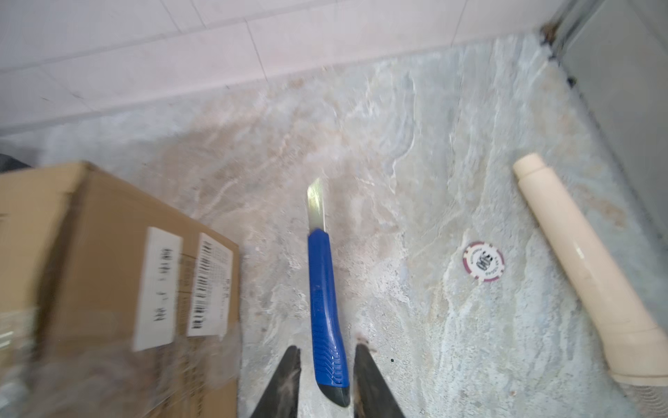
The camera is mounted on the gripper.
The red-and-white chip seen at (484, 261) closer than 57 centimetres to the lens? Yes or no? Yes
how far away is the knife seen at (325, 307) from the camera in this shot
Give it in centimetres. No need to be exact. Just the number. 20
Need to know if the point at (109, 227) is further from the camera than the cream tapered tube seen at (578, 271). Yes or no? No
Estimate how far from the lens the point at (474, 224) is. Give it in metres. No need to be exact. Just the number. 0.27
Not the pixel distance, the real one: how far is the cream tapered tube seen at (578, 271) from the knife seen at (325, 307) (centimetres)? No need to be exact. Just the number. 24
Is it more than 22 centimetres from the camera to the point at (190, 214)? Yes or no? Yes
